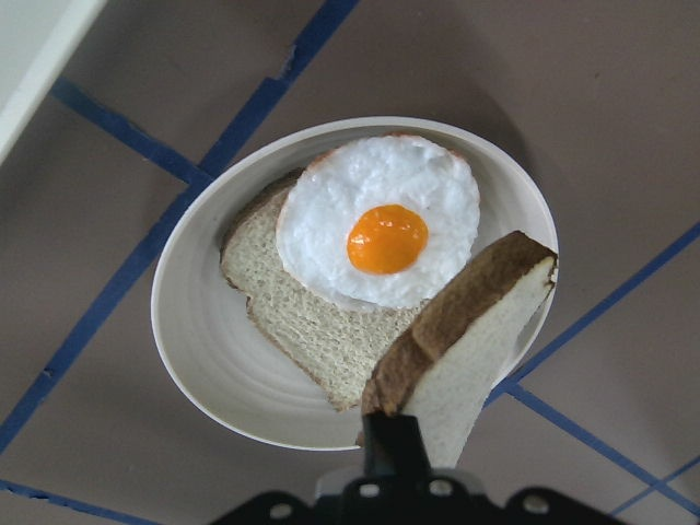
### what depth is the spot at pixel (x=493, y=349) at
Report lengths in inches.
roughly 6.7 inches

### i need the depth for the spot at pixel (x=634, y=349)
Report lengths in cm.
roughly 34.2 centimetres

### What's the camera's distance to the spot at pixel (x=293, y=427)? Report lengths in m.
roughly 0.290 metres

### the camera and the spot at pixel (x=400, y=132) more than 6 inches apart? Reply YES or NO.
YES

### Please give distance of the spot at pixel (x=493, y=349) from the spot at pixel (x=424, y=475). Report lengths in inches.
roughly 2.5 inches

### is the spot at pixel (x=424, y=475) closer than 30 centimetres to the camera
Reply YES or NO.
YES

